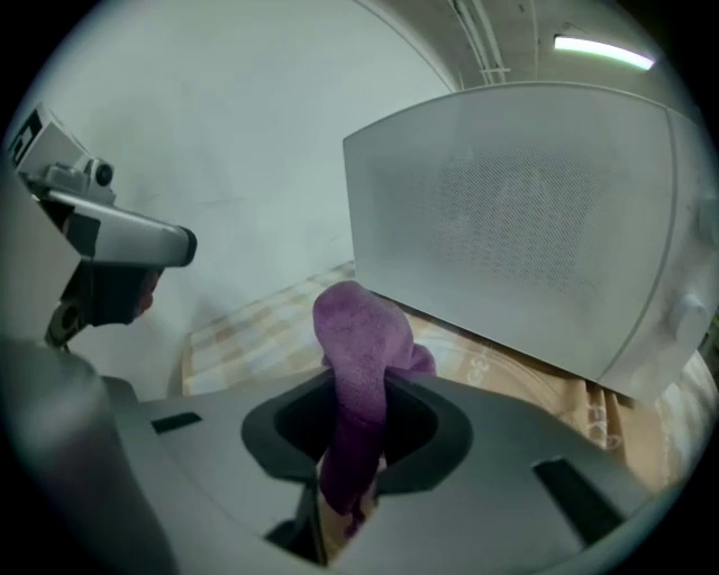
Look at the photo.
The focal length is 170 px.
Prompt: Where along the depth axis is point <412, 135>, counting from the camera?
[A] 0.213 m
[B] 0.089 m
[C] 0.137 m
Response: C

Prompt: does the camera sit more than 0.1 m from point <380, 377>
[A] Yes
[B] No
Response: B

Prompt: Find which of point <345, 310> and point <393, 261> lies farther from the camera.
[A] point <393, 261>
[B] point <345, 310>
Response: A

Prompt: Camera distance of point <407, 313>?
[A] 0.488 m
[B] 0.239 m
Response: B

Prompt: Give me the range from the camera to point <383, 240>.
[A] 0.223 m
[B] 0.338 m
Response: A

